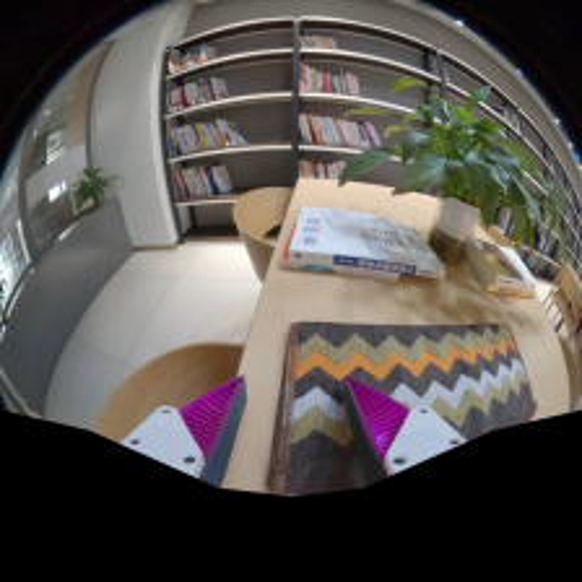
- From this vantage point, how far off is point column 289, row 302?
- 0.298 meters
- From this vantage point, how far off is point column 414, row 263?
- 0.311 meters
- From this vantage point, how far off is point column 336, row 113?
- 1.311 meters
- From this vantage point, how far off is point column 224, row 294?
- 1.413 meters
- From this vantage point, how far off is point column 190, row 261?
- 1.720 meters
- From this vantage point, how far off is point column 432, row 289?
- 0.316 meters
